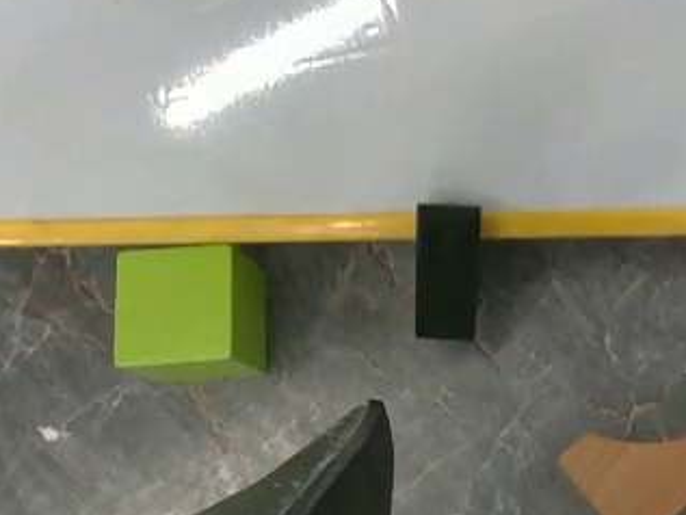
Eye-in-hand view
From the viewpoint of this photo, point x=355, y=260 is 0.229 meters away.
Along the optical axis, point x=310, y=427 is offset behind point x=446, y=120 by 0.030 meters.
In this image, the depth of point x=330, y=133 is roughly 0.197 meters.
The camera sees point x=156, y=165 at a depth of 0.207 meters.
